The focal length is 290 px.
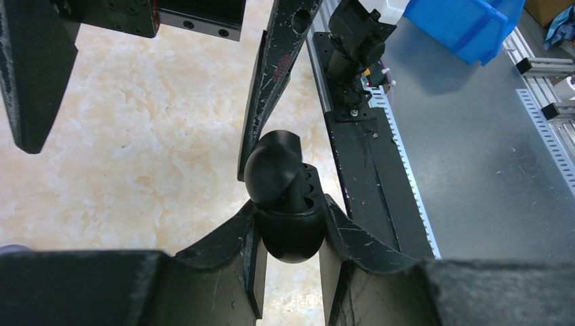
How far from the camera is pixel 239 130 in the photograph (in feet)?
1.475

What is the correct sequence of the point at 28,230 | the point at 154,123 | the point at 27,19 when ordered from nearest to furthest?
1. the point at 27,19
2. the point at 28,230
3. the point at 154,123

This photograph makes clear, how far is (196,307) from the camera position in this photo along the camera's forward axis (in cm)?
4.8

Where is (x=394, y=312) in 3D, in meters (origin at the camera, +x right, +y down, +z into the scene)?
(0.015, 0.022, 0.042)

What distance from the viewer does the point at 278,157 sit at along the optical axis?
0.319 feet

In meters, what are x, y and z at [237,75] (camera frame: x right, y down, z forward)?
(-0.091, -0.146, 0.490)

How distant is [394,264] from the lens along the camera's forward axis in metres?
0.067

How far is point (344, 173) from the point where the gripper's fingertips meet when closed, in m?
0.322

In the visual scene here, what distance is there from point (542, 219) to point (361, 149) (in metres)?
0.351

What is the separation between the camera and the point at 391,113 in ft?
1.748

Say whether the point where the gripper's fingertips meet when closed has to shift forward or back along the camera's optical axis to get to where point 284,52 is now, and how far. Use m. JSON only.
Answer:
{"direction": "back", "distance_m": 0.020}

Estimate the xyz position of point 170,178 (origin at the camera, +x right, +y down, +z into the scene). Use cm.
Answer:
(-16.4, 2.0, 39.4)

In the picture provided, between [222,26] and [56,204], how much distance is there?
32.8 centimetres

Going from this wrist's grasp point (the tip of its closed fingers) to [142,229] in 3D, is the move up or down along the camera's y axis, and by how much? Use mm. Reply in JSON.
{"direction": "down", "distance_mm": 62}

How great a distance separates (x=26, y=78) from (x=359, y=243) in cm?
14.6

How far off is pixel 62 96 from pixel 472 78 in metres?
0.714

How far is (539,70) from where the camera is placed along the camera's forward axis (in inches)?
26.41

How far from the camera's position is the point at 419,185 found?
1.577ft

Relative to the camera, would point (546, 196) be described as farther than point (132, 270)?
Yes

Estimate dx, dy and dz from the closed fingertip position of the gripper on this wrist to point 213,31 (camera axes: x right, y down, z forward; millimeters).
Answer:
(-47, -97, 23)

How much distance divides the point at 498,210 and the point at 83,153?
0.645m

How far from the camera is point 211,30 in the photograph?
6.77 inches

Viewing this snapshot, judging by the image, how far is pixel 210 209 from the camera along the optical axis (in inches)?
15.38

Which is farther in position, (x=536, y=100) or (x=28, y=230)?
(x=536, y=100)

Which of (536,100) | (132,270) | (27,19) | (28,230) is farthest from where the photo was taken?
(536,100)

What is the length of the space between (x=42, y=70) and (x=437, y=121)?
0.572m
